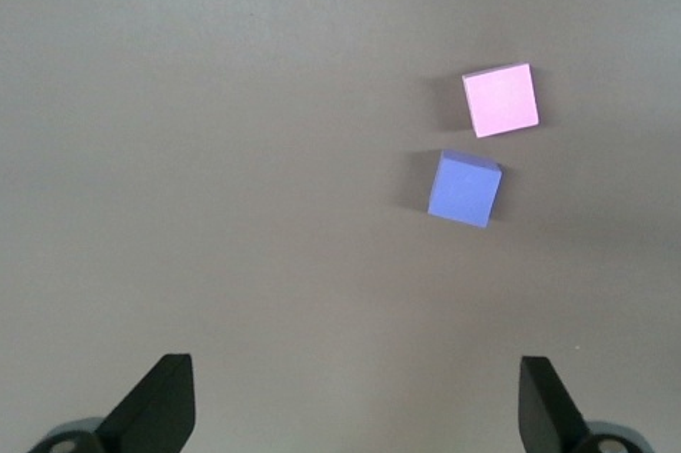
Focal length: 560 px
What's the forward offset of the placed pink block @ 498,93 from the fingertips along the tool axis? (in millimeters) Roughly is fine.
about 385 mm

What's the forward offset of the blue block @ 467,179 from the fingertips along the tool axis? (in millimeters) Roughly is fine.
about 399 mm

Gripper needs to face the placed pink block @ 498,93. What's the shift across and up/down? (in millimeters) Roughly is fine.
right by 114 mm, up by 112 mm

